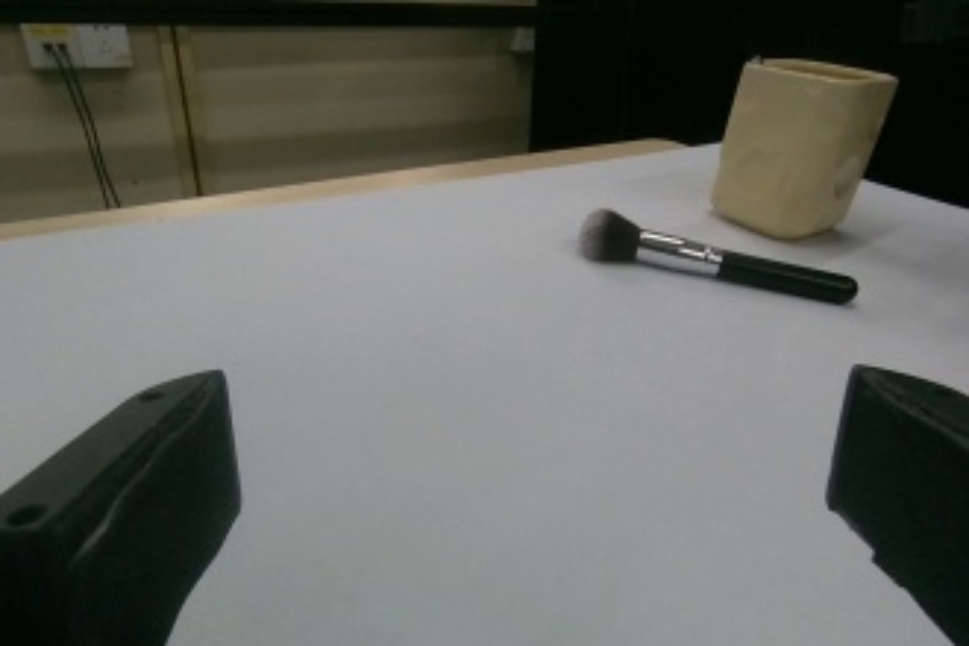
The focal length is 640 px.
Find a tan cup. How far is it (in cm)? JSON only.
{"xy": [808, 113], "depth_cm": 40.8}
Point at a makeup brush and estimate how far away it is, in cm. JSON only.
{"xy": [615, 239], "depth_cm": 39.5}
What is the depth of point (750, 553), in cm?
21.1
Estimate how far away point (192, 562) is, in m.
0.079
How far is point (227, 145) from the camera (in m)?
1.482
